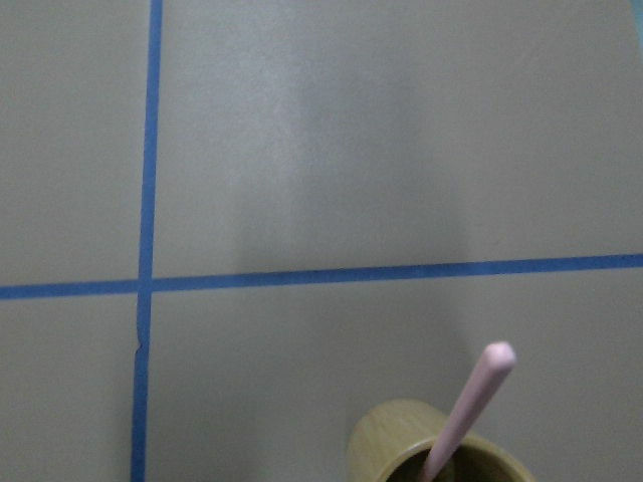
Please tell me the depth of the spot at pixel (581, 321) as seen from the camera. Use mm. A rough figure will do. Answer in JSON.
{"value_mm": 341}
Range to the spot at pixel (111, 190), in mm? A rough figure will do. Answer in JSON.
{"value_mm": 355}
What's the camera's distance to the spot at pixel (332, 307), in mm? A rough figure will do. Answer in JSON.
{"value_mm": 340}
